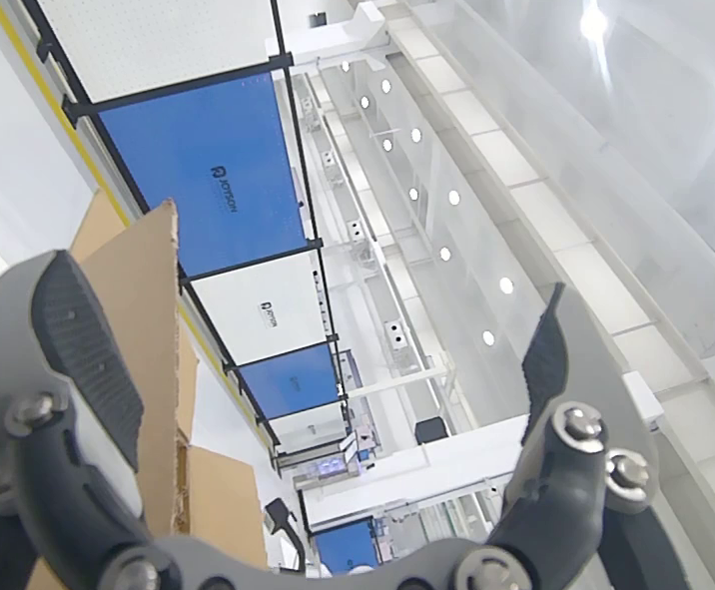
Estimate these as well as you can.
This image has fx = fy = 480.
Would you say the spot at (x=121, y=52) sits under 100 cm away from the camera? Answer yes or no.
No.

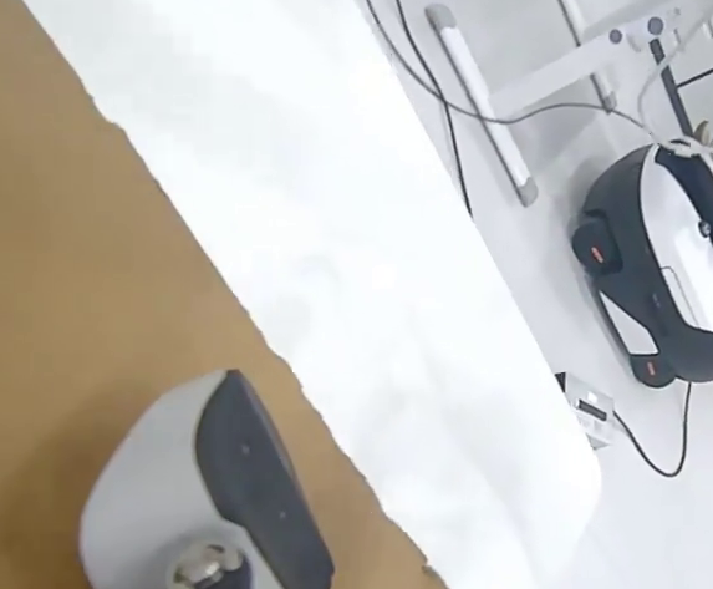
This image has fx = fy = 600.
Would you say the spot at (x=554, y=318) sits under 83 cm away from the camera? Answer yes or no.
No.

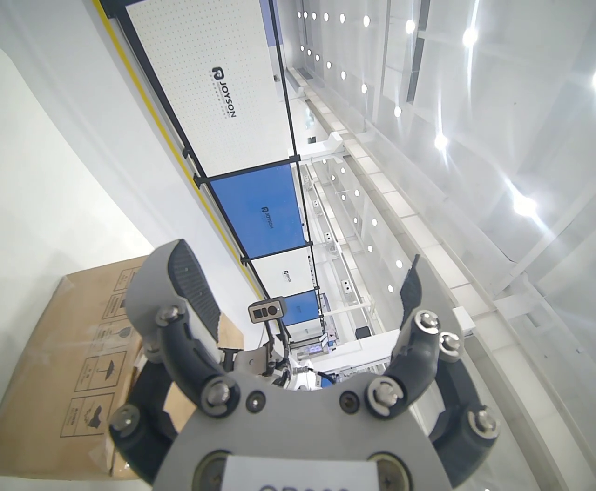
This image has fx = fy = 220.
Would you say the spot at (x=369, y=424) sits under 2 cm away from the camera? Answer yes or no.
No.

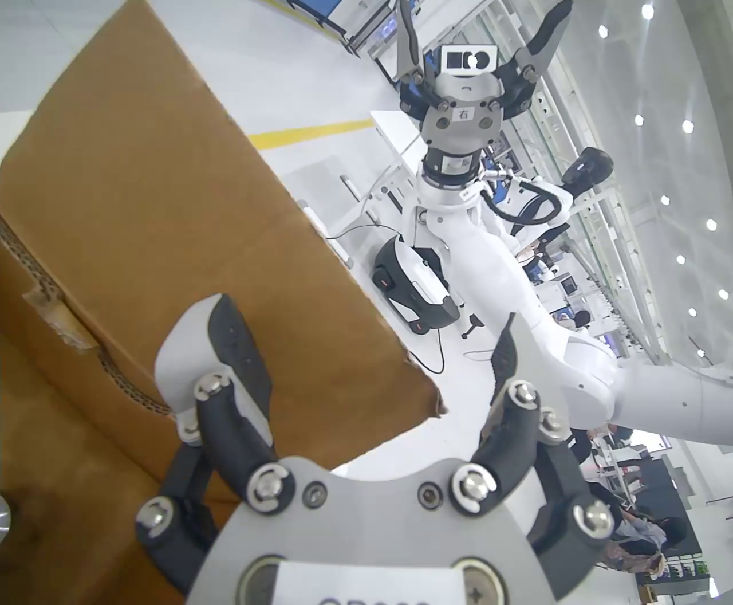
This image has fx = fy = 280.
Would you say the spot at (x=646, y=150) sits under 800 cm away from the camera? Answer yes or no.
Yes.

